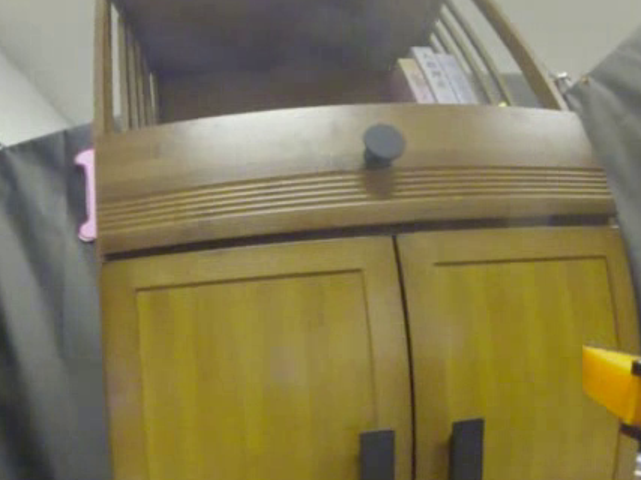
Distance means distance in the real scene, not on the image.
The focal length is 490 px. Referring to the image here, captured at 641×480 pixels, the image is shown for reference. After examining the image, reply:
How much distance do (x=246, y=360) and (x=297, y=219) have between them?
5.41 inches

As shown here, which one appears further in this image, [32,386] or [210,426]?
[32,386]

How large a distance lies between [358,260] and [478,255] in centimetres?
11.6

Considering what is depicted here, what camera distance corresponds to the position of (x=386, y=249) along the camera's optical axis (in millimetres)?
402

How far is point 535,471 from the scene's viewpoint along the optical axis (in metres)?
0.379

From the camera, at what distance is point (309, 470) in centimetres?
34.6

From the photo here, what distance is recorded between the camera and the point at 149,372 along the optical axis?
34.0cm

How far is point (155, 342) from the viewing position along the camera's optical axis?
34.8cm

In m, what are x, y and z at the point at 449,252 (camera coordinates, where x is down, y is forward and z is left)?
(0.008, 0.415, -0.115)

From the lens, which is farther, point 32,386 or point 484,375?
point 32,386

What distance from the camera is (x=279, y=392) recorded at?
358 millimetres

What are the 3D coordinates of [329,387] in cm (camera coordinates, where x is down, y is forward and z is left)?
(13.0, 36.6, -1.1)

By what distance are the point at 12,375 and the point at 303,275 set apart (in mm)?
721

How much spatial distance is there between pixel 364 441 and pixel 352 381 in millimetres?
55

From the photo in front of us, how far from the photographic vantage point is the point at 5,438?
0.704 metres

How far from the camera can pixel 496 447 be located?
0.379 meters

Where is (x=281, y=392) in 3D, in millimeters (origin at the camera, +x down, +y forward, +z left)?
(134, 358, 27)

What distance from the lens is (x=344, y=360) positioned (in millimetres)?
373

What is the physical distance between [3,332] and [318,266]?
2.415ft

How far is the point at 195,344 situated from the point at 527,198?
13.94 inches

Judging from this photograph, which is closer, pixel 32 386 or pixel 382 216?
pixel 382 216
